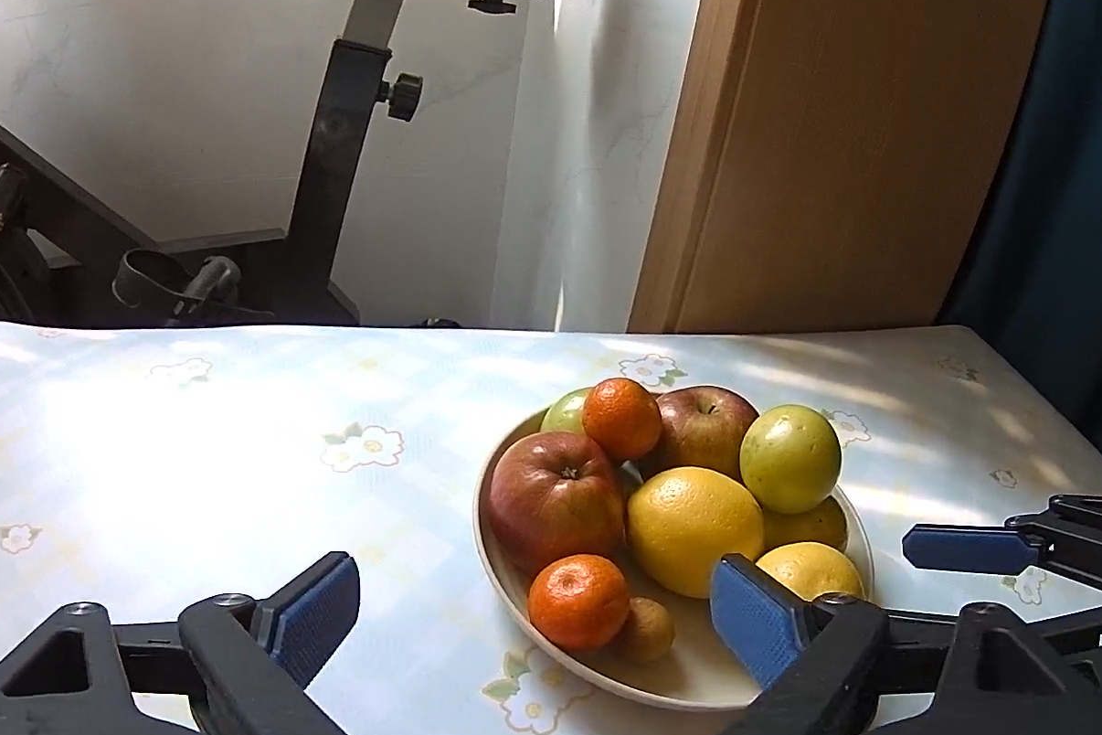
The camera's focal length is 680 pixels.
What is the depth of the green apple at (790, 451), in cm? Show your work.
Actual size ≈ 4.8 cm
Opposite edges: (790, 404), (790, 513)
Size in the image = 513 - 404 = 109 px
Depth = focal length · actual size / size in the image = 680 · 4.8 / 109 = 29.9 cm
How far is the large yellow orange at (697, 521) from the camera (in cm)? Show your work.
Actual size ≈ 5.5 cm
Opposite edges: (642, 566), (742, 486)
Size in the image = √((742 - 642)² + (566 - 486)²) = 128 px
Depth = focal length · actual size / size in the image = 680 · 5.5 / 128 = 29.2 cm
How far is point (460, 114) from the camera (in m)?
0.972
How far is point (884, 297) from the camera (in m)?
0.572
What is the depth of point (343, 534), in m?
0.311
